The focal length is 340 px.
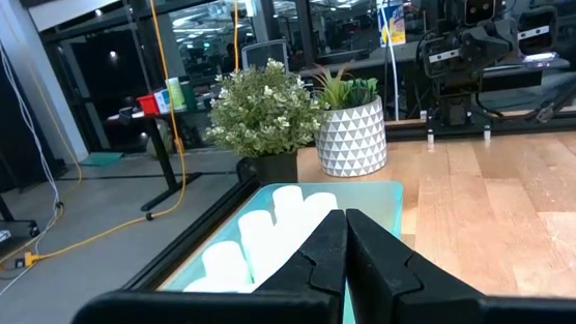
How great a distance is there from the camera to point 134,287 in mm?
387

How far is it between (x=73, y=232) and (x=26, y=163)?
172.8 centimetres

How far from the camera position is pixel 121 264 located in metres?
2.184

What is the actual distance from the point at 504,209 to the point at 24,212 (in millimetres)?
4228

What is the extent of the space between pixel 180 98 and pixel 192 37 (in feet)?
5.399

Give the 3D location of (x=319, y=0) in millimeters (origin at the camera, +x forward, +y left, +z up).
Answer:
(3068, -293, 1483)

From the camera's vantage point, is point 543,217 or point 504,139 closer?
point 543,217

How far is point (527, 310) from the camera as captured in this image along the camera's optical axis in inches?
1.25

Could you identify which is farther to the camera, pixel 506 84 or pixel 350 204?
pixel 506 84

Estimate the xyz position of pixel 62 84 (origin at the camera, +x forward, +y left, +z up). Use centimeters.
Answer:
(438.3, 287.3, 99.2)

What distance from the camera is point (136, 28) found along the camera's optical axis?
3877 mm

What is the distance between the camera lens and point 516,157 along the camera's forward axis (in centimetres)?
54.6

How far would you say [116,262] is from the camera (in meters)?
2.210

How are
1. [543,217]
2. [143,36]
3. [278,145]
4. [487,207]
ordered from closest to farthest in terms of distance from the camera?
1. [543,217]
2. [487,207]
3. [278,145]
4. [143,36]

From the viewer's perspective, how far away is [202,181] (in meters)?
3.360

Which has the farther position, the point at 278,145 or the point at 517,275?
the point at 278,145

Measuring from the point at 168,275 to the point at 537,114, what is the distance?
708 millimetres

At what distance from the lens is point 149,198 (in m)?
3.208

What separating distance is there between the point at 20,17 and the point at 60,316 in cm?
381.1

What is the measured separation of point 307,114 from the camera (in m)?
0.527

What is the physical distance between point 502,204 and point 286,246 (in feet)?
1.008

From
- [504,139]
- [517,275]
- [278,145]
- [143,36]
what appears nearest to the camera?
[517,275]

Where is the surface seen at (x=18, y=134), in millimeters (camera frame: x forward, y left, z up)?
(3843, 3010, 311)
